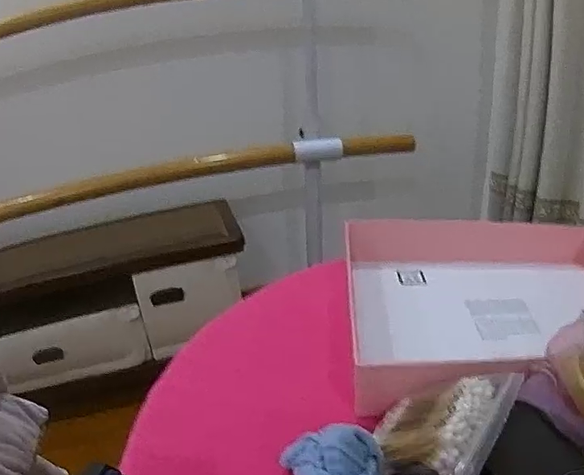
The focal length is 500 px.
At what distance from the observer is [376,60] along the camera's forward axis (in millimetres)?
1741

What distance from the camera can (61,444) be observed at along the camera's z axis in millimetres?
1438

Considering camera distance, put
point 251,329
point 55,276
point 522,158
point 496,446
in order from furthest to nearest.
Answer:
point 522,158 → point 55,276 → point 251,329 → point 496,446

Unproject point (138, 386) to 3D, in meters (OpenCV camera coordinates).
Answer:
(-0.533, 0.489, 1.635)

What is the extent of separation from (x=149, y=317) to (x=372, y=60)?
1.150m

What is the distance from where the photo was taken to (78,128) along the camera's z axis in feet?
5.211

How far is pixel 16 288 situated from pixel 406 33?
1550mm

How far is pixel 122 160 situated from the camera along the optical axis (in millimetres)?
1668

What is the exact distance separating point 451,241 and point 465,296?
0.080m

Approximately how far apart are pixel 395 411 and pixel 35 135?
63.88 inches

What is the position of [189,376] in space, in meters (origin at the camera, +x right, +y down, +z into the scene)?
(-0.088, 0.114, 0.412)

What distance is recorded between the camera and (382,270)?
1.935 feet

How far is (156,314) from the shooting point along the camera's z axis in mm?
1527

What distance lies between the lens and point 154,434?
0.350 metres

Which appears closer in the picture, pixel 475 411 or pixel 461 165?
pixel 475 411

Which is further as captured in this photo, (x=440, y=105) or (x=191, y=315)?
(x=440, y=105)

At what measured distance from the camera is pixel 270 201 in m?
1.860

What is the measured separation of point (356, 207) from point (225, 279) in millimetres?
653

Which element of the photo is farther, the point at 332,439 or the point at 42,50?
the point at 42,50

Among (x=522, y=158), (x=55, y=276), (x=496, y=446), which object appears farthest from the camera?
(x=522, y=158)

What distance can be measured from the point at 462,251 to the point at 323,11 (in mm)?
1306

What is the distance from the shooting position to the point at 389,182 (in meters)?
1.948

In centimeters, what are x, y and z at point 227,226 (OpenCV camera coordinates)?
(-21.1, -4.0, 167.3)
